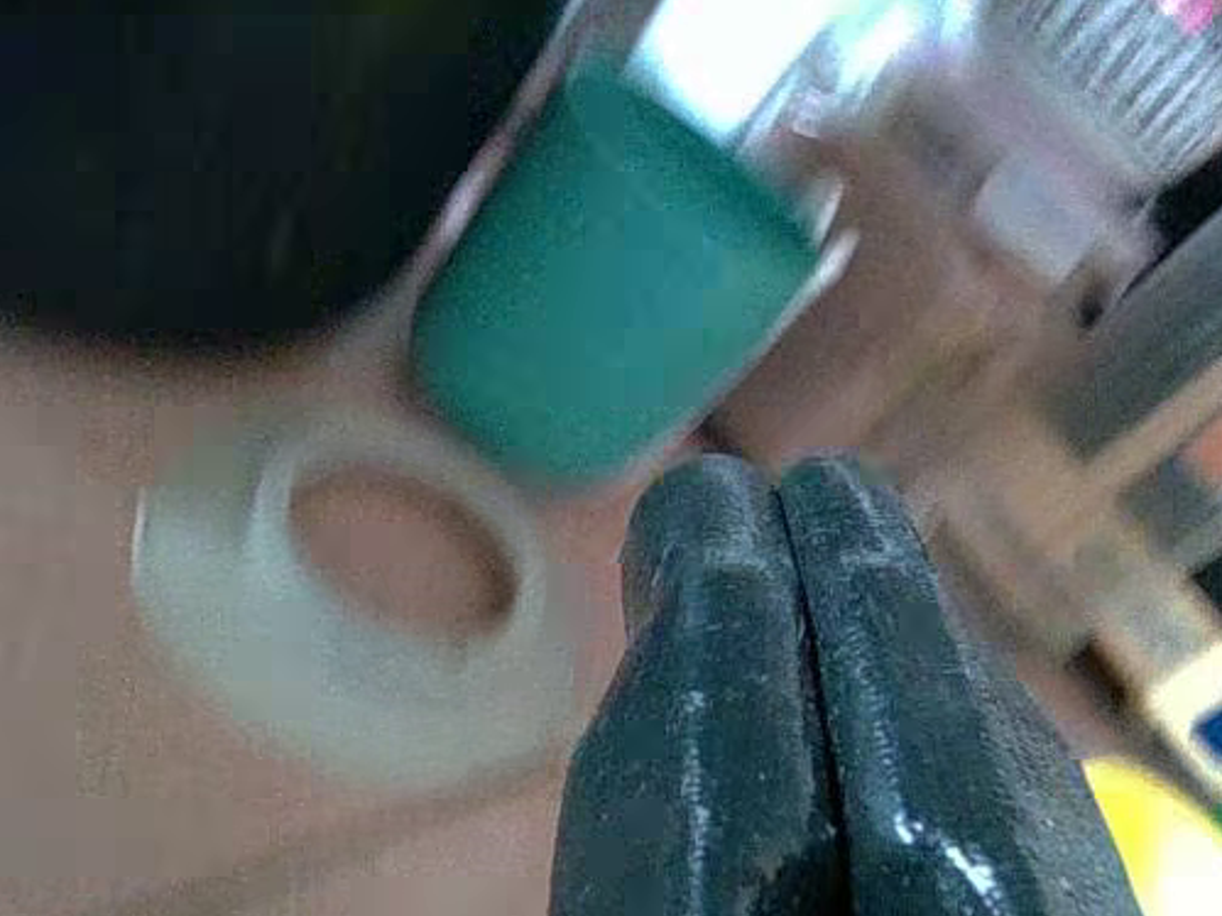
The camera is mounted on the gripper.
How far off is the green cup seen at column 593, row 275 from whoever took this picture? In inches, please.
The camera is 8.6 inches from the green cup seen at column 593, row 275.
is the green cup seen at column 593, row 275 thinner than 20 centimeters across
yes
